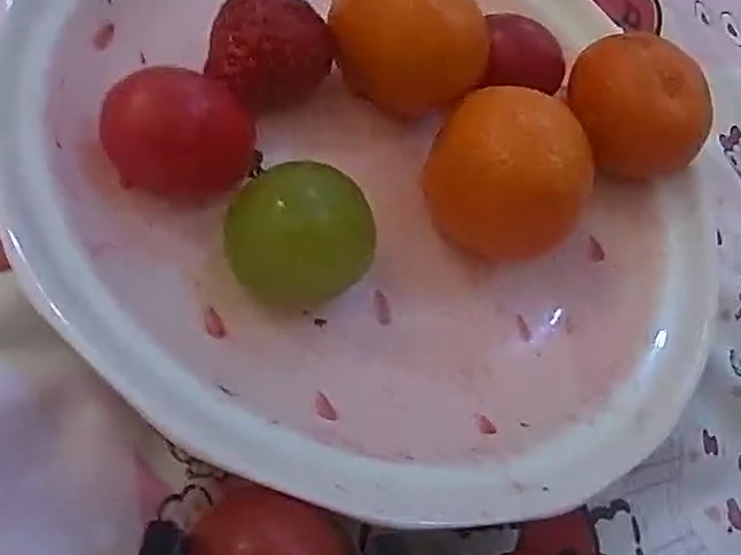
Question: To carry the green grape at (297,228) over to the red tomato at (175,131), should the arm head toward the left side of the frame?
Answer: yes

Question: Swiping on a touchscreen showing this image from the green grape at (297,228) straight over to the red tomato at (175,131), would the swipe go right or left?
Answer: left

